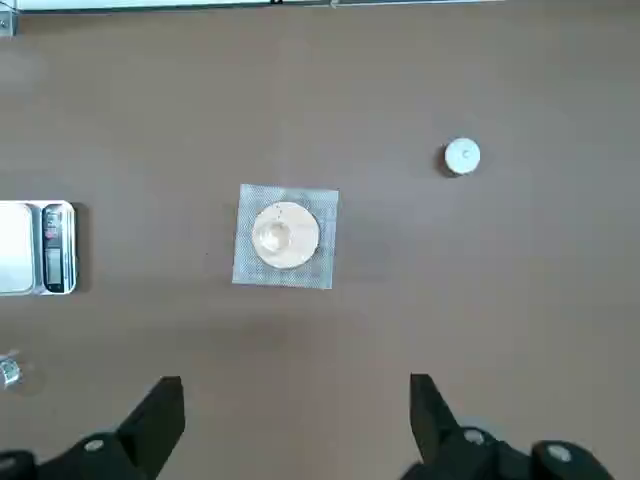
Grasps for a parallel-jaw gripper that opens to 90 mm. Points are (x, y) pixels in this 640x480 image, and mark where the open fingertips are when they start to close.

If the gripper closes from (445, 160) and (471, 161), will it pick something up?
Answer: No

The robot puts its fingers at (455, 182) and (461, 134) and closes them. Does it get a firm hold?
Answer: Yes

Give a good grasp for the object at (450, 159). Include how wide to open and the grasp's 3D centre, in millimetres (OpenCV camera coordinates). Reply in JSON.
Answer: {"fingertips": [[446, 138], [469, 178]], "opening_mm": 71, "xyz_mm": [209, -127, 591]}

